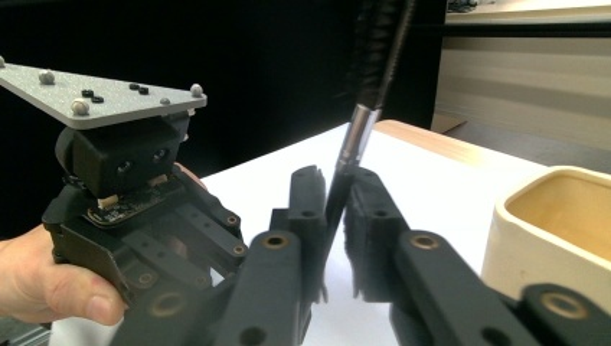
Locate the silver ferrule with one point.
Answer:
[355, 136]

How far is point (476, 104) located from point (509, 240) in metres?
1.538

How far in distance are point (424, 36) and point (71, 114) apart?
1.260m

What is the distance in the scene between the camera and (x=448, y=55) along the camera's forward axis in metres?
1.525

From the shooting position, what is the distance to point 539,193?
0.677 ft

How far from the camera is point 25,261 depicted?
0.159 meters

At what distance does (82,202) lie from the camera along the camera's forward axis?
0.493 feet

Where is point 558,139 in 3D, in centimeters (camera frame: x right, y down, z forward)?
(102.9, -13.4, 126.1)

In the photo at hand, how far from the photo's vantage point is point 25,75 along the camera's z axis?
0.137 m

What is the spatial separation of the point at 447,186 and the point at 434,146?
156 mm

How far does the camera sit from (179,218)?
16.7 centimetres

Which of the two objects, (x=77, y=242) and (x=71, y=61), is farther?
(x=71, y=61)

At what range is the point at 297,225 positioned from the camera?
3.01 inches

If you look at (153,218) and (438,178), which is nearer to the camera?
(153,218)

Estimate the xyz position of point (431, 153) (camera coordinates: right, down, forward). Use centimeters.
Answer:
(19.1, -2.8, 47.0)

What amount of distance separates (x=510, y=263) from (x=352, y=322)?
5.00 inches

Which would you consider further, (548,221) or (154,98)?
(548,221)

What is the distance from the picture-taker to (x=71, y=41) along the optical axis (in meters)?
0.732
